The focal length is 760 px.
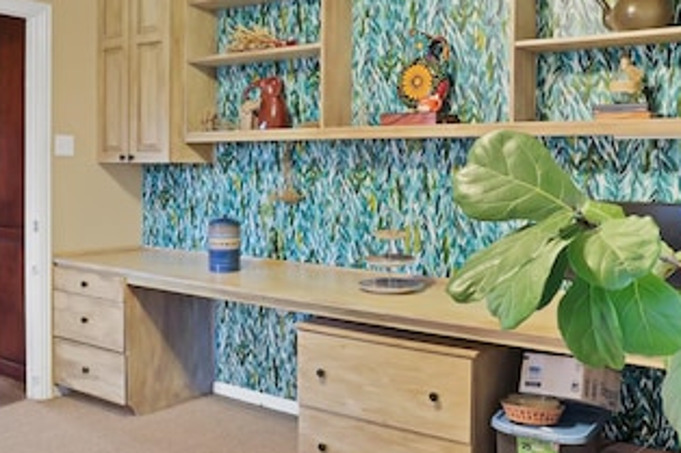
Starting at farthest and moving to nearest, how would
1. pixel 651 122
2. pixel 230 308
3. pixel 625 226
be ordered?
1. pixel 230 308
2. pixel 651 122
3. pixel 625 226

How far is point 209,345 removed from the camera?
4.15m

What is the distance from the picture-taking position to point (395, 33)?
3386 millimetres

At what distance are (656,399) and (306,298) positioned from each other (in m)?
1.35

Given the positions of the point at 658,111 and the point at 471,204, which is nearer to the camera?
the point at 471,204

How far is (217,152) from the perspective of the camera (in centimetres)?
407

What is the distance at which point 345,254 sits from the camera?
365cm

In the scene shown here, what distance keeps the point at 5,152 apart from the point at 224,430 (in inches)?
81.1

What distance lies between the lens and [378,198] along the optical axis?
11.5 feet

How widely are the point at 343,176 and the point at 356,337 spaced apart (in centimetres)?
101

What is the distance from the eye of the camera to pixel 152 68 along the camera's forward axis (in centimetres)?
387

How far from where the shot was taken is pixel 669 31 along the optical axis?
8.12 ft

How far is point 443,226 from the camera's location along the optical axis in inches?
130

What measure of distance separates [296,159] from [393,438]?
5.03ft

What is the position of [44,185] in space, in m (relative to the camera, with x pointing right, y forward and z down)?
(-1.55, 3.94, -0.22)

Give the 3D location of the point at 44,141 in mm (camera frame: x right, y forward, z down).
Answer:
(-1545, 3924, -443)

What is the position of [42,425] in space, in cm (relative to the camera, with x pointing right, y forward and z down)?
(-140, 360, 93)

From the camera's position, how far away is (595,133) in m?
2.61

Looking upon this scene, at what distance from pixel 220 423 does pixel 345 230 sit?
110cm

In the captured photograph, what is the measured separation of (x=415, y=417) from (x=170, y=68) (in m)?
2.14

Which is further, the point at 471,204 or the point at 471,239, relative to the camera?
the point at 471,239

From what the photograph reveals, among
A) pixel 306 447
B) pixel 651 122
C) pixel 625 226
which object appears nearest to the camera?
pixel 625 226

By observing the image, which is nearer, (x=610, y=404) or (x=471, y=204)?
(x=471, y=204)
